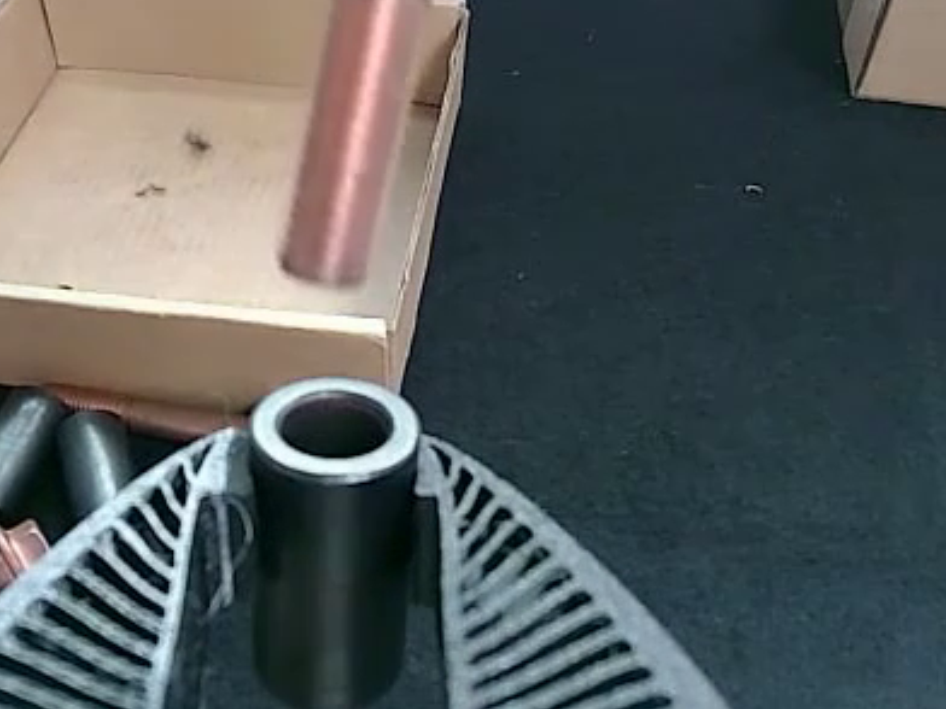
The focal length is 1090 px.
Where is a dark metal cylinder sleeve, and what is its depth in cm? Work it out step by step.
Pixel: (329, 567)
Edge pixels: (259, 546), (413, 546)
Apparent size = 413 - 259 = 154 px
Physical size: about 1.7 cm
Distance = focal length * physical size / apparent size = 1090 * 1.7 / 154 = 12.0 cm
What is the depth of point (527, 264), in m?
0.353
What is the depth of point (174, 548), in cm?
10.8
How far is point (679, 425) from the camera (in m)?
0.304
